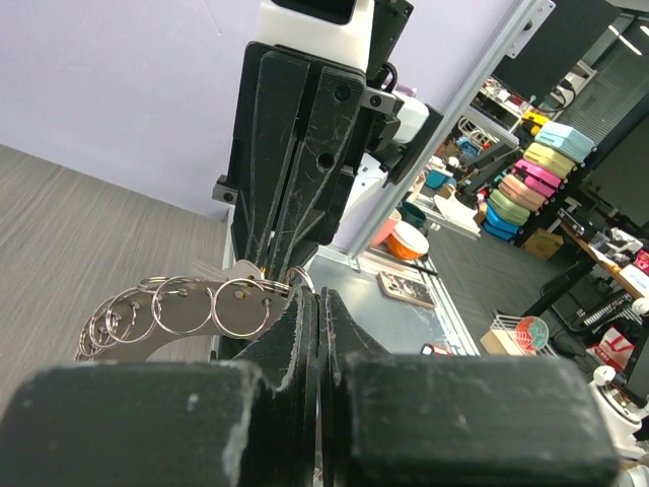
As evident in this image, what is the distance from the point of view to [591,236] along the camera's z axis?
103.57 inches

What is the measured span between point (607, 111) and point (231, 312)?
524.5 cm

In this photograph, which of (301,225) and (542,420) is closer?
(542,420)

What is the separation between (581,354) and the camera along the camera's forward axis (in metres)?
3.34

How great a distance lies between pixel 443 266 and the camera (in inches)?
129.23

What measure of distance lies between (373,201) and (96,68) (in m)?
0.56

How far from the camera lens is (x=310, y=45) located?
0.19 m

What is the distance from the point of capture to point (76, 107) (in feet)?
2.17

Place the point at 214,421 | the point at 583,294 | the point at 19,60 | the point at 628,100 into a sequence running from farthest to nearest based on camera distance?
the point at 628,100, the point at 583,294, the point at 19,60, the point at 214,421

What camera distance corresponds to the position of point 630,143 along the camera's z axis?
4.11 m

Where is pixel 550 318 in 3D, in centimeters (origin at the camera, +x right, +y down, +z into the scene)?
(204.8, 66.0, 359.8)

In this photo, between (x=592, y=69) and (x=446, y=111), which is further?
(x=592, y=69)

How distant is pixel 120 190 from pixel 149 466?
0.77m

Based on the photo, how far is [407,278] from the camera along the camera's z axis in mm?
980

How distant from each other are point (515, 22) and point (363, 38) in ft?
2.02

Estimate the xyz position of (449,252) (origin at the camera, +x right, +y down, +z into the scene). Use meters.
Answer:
(1.124, 0.059, 3.599)

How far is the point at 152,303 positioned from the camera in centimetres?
16.0
